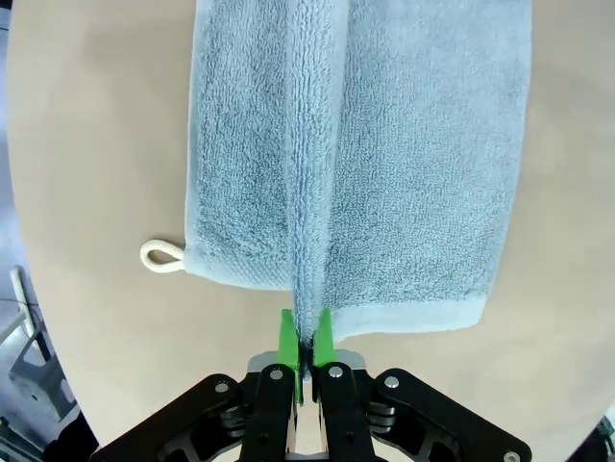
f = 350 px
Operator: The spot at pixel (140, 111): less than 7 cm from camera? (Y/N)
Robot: N
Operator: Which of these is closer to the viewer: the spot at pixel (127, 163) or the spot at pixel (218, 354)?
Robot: The spot at pixel (127, 163) is nearer the lens.
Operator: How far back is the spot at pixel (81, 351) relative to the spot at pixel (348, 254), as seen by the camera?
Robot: About 6 cm.
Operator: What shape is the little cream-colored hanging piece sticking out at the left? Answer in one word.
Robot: Loop
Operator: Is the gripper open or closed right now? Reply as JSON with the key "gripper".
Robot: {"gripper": "closed"}
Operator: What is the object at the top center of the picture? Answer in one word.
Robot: Towel
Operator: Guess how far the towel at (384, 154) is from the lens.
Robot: Looks like 16 cm.
